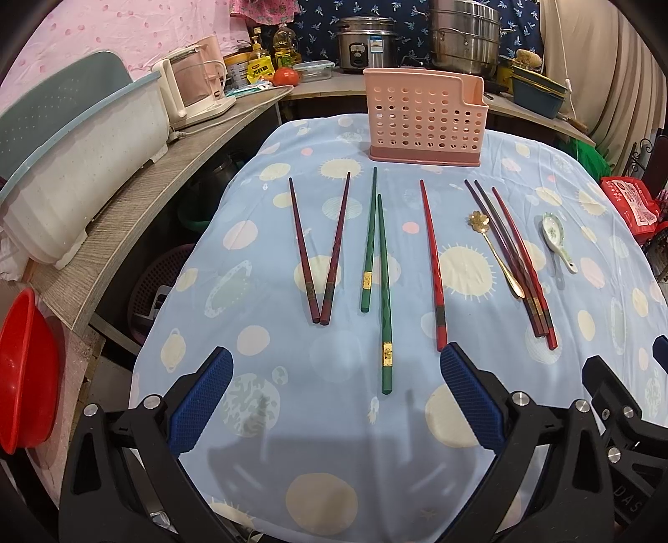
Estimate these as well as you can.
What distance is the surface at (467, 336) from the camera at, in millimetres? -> Depth: 190 mm.
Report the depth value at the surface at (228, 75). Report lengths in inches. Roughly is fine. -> Depth: 28 in.
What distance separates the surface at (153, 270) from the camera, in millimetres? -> I'd estimate 569 mm.
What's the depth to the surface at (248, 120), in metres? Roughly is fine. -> Its depth is about 0.47 m.
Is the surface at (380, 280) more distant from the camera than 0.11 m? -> Yes.
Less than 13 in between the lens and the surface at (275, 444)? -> Yes.
